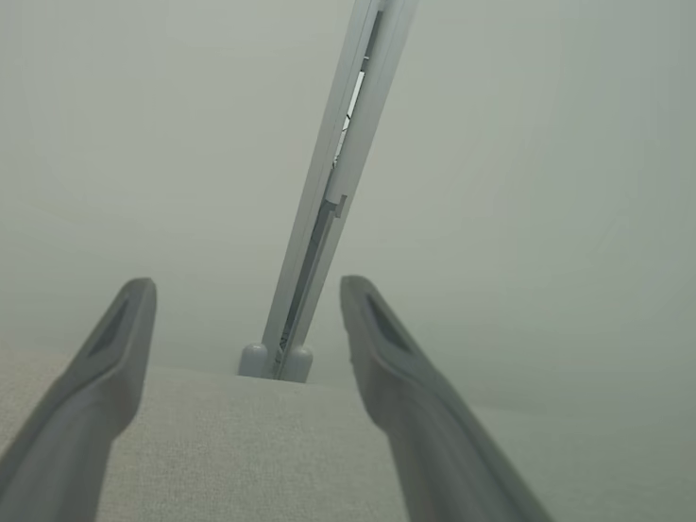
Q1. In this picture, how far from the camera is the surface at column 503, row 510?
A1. 2.4 in

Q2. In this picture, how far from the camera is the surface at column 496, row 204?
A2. 29.3 in

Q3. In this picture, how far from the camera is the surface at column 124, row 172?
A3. 23.1 in

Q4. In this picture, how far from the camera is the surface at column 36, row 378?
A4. 13.8 in

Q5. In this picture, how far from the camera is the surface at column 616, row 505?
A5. 17.6 in

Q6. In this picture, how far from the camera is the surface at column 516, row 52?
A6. 25.9 in

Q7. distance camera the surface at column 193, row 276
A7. 26.4 in

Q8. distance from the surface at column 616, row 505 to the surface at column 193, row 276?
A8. 21.7 in

